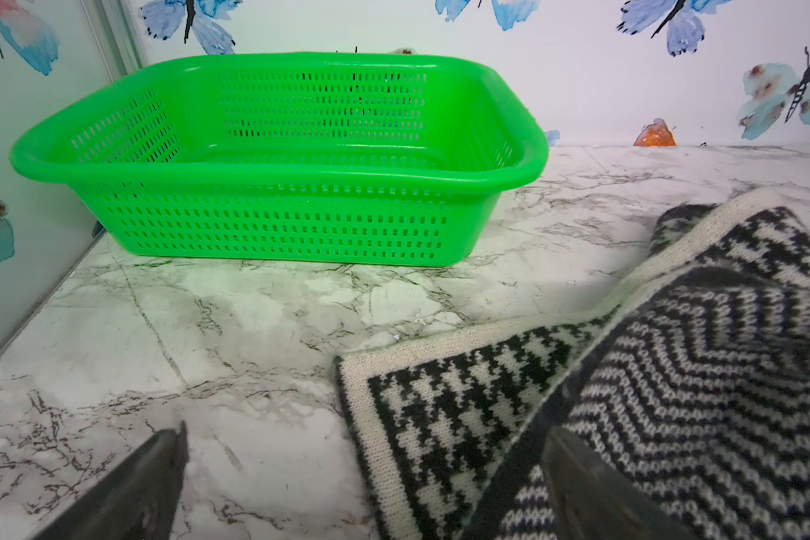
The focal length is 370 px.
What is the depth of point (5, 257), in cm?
28.0
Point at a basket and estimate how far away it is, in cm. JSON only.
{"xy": [280, 177], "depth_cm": 21.8}
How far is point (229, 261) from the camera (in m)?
0.30
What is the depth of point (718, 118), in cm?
47.1
